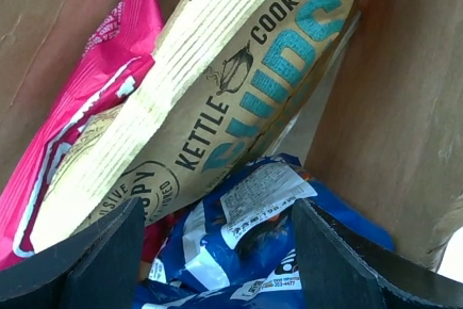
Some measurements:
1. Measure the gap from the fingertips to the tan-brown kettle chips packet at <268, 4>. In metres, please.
0.083 metres
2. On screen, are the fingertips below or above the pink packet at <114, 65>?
below
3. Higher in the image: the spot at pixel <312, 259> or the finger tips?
the finger tips
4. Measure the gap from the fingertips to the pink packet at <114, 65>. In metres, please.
0.122 metres
